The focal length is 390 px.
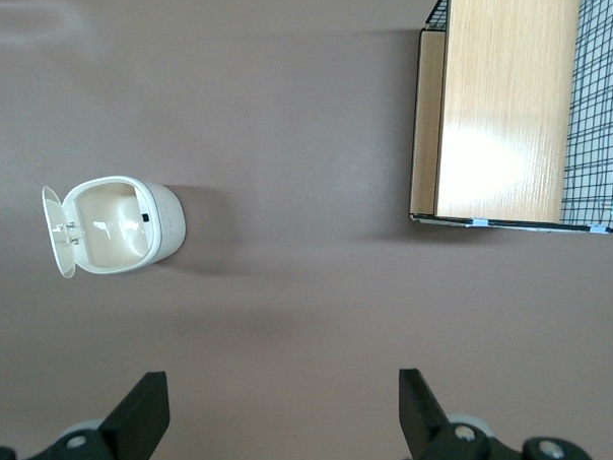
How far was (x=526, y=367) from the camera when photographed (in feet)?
2.148

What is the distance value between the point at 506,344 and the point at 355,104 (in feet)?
1.566

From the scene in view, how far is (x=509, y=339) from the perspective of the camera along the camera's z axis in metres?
0.653

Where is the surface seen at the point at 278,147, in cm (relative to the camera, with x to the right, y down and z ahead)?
(-4.6, -13.5, 64.6)

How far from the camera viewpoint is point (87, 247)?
0.538m

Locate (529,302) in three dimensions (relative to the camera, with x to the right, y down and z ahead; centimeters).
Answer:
(37.5, 12.1, 64.7)

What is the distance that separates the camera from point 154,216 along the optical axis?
0.526 meters

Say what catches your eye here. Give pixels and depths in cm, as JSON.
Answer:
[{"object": "trash can", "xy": [121, 223], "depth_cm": 58.3}, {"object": "lid", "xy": [53, 233], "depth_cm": 48.3}]

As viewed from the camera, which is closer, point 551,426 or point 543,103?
point 543,103

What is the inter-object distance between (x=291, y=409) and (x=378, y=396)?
5.96 inches

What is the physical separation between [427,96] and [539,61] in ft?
0.551

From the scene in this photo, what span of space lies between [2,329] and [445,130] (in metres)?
0.795

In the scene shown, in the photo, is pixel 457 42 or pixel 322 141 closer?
pixel 457 42

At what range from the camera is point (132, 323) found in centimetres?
67.8

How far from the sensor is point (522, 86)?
475 mm

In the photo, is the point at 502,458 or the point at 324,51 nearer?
the point at 502,458

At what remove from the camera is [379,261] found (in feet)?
2.141

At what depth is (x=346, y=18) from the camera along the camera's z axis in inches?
24.69
